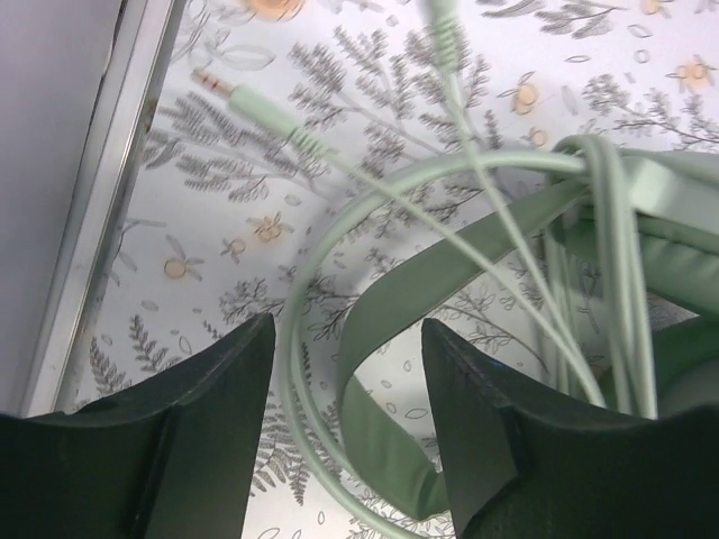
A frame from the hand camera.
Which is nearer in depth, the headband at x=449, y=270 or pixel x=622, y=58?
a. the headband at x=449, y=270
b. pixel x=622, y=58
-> a
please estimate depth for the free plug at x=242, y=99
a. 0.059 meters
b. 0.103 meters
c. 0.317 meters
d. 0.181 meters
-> d
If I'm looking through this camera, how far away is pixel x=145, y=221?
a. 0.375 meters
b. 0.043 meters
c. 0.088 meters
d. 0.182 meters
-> d
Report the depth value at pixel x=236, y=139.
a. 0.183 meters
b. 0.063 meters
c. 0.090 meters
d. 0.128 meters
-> a
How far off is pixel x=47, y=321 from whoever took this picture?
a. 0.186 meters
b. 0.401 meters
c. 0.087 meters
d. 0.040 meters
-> a
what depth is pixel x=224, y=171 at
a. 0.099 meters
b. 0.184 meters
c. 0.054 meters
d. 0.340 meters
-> b
